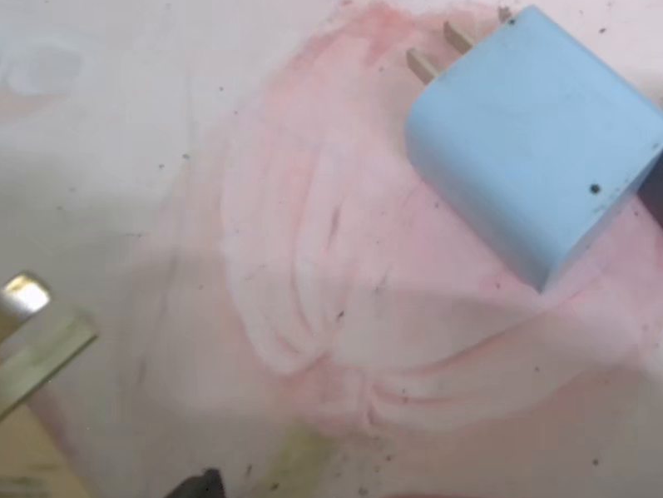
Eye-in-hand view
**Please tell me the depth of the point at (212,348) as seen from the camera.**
The camera is separated from the point at (212,348) by 5.0 inches.

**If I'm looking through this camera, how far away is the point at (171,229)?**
Measured from the camera, the point at (171,229) is 5.4 inches away.

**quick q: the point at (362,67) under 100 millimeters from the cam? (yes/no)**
no

